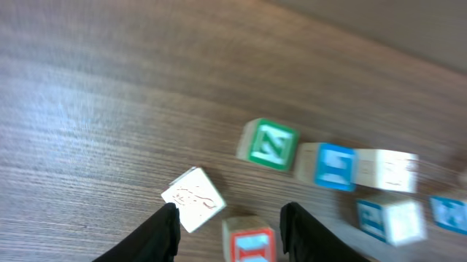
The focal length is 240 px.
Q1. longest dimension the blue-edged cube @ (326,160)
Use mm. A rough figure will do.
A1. 44

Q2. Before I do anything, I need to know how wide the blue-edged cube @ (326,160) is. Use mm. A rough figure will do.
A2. 30

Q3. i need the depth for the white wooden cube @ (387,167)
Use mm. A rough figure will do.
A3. 179

